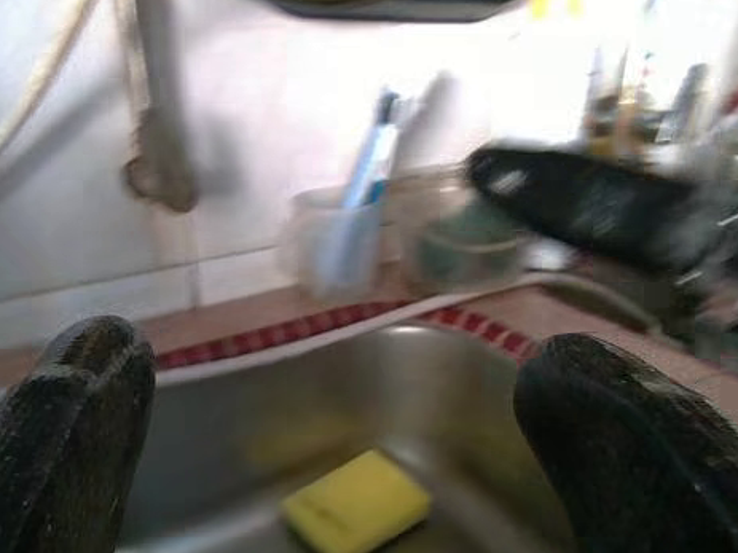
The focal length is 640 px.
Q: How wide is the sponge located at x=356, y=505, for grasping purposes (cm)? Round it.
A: Maybe 7 cm.
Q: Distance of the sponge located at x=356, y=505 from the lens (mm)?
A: Looks like 484 mm.
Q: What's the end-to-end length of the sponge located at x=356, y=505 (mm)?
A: Roughly 99 mm at its longest.
